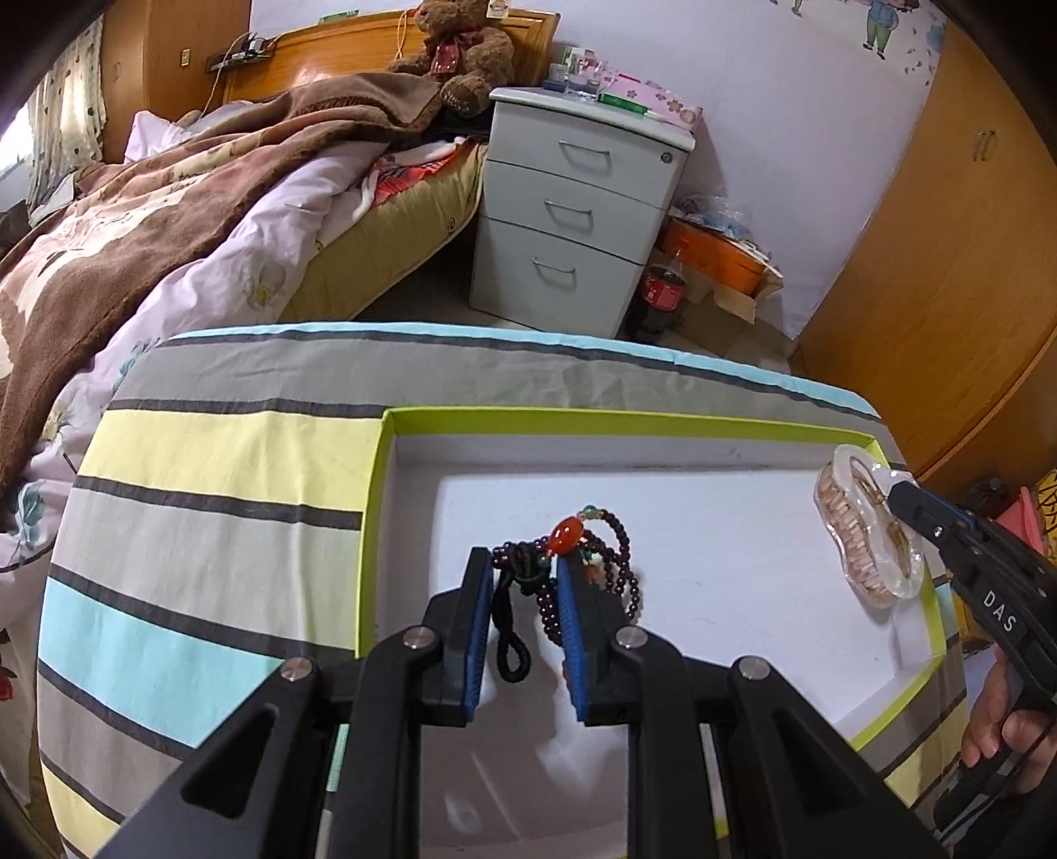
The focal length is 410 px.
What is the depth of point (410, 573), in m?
0.133
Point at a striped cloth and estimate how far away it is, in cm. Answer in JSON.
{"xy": [218, 462], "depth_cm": 14.3}
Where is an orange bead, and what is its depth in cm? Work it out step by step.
Position in the image: (567, 532)
Endpoints: (549, 553), (581, 521)
Apparent span = sqrt((581 - 549)**2 + (553 - 521)**2) = 45 px
True span ~ 1.4 cm
Distance from the camera = focal length * true span / apparent span = 410 * 1.4 / 45 = 12.8 cm
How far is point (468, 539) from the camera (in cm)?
14.5
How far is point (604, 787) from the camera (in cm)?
10.0
